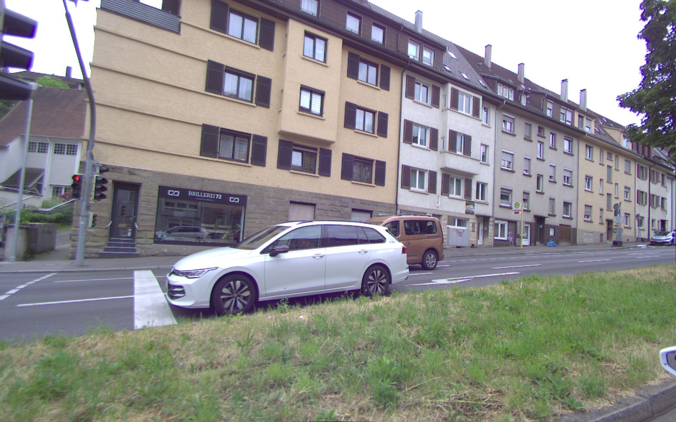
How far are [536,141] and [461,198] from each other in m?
11.5

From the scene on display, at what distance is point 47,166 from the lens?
3848cm

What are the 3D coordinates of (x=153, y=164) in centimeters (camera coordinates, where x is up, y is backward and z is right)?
(209, -1544, -832)

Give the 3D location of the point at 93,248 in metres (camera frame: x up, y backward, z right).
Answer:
(-1.40, -14.23, -10.13)

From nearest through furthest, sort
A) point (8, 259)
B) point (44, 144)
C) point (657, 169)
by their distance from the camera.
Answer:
point (8, 259), point (44, 144), point (657, 169)

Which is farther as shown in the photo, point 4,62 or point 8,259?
point 8,259

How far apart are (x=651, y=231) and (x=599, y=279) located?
49.3 metres

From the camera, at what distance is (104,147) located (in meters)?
14.5

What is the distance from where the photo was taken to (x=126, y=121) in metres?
15.0

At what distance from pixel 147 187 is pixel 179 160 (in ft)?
5.78

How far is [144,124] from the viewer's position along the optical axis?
1527 centimetres

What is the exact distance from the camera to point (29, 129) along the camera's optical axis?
127 feet

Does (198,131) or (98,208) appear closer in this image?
(98,208)

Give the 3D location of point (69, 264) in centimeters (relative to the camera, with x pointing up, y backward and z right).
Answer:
(-159, -1130, -882)

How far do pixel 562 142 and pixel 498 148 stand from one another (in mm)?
11006

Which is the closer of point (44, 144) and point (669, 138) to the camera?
point (669, 138)

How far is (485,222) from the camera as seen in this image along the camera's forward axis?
2708 cm

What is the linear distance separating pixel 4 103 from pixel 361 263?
70850mm

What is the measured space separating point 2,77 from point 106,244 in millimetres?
13836

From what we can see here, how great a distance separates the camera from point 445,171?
2501 centimetres

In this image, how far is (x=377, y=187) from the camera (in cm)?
2177

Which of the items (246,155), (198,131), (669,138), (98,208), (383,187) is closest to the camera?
(669,138)

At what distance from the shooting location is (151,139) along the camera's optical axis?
15.4 m
